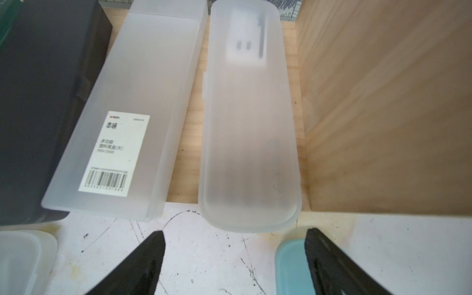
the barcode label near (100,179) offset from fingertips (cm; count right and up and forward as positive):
(-8.9, 1.9, 2.5)
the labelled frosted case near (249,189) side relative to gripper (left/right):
right
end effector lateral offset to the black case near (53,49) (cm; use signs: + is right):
-15.8
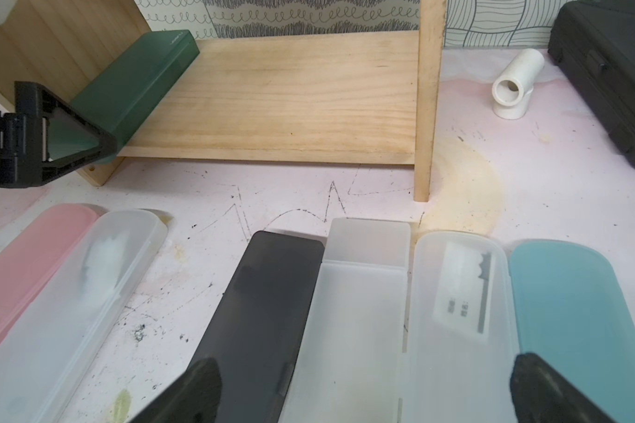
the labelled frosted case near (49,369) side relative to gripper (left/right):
left
